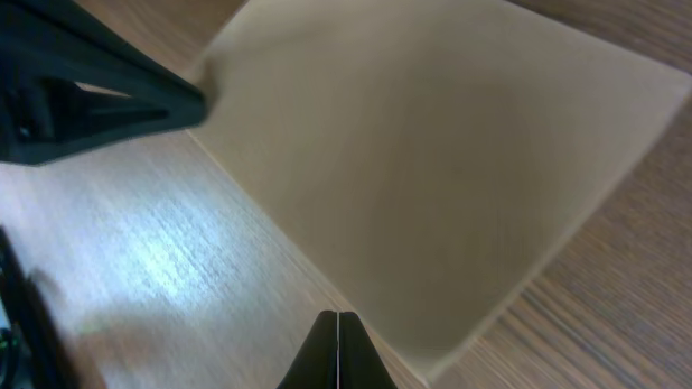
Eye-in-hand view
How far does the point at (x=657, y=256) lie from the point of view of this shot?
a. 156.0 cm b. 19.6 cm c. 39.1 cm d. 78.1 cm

b

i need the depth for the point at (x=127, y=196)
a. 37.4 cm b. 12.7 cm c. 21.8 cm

a

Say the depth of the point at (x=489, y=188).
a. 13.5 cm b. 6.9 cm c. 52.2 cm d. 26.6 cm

a

